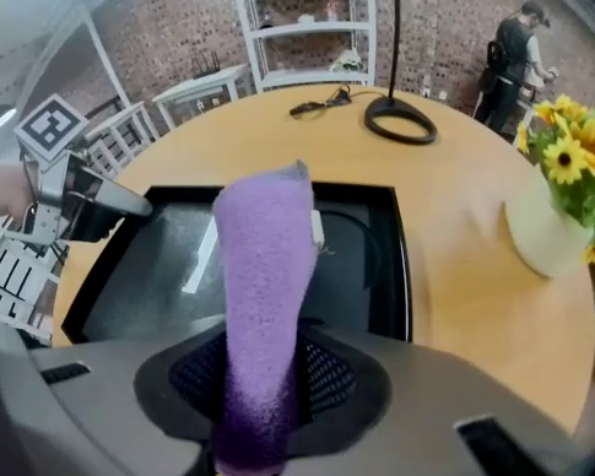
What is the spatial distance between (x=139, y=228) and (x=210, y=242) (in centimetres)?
12.2

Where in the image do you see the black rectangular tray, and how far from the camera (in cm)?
[147, 270], 16.1 cm

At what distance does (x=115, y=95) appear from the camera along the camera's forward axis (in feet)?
4.748

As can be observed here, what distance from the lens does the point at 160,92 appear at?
1639 millimetres

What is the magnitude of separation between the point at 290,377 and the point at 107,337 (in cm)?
19.2

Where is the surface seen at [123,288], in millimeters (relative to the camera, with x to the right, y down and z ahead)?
(-187, 61, 148)

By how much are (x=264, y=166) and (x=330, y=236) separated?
0.159 metres

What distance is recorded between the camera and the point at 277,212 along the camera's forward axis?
3.15 inches

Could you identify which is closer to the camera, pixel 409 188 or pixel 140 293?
pixel 140 293

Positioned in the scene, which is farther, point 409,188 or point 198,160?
point 198,160

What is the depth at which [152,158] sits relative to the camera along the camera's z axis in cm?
32.5

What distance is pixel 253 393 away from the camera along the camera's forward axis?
0.074m

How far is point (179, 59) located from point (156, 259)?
8.936ft

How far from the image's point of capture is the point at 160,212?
0.209 meters

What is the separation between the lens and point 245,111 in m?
0.421

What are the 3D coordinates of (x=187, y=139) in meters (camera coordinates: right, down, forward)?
(-0.259, -0.238, 0.358)

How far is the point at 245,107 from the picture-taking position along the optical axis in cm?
44.3

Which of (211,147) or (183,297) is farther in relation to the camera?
(211,147)

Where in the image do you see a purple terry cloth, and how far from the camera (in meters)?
(265, 270), 0.079 meters
